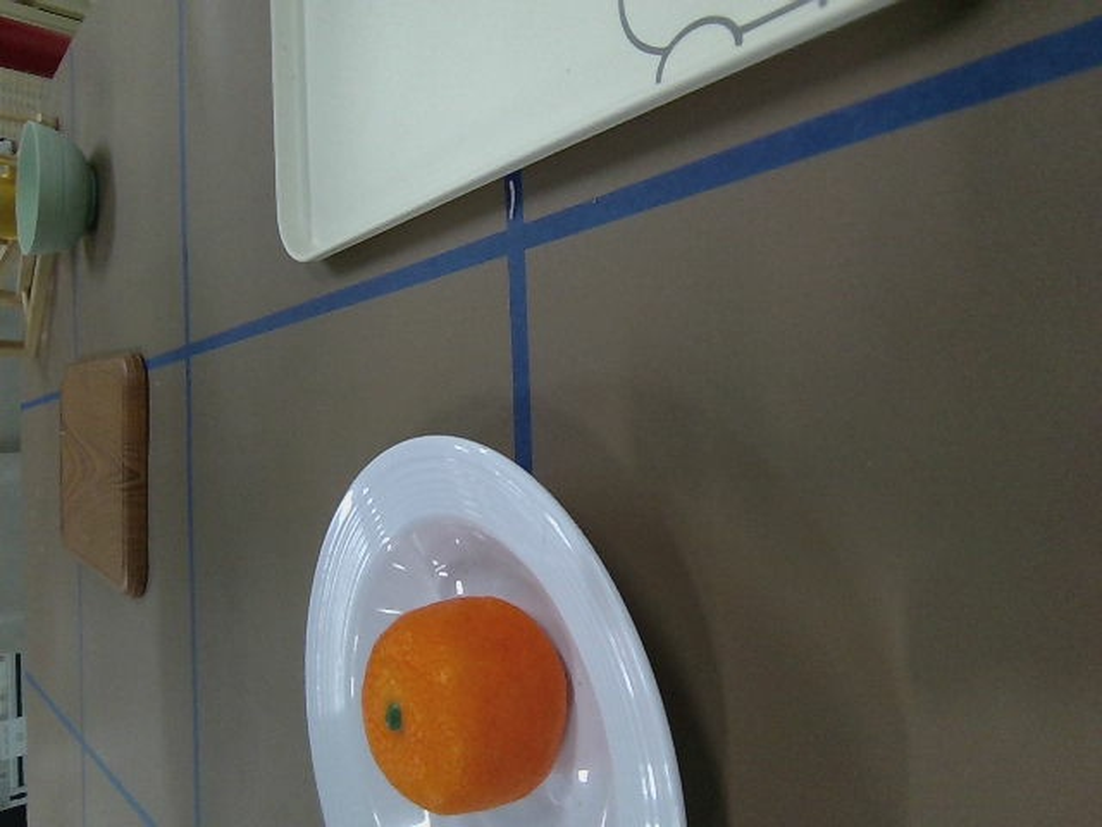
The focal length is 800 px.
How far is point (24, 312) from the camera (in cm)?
110.6
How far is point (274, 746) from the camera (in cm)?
48.7
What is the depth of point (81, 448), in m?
0.82
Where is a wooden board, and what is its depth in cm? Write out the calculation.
Position in the image: (105, 391)
Opposite edges: (104, 359), (104, 574)
Span in the image = 574 − 359 = 215 px
Actual span ≈ 20.4 cm
Distance = focal length × actual span ÷ span in the image = 800 × 20.4 ÷ 215 = 75.9 cm
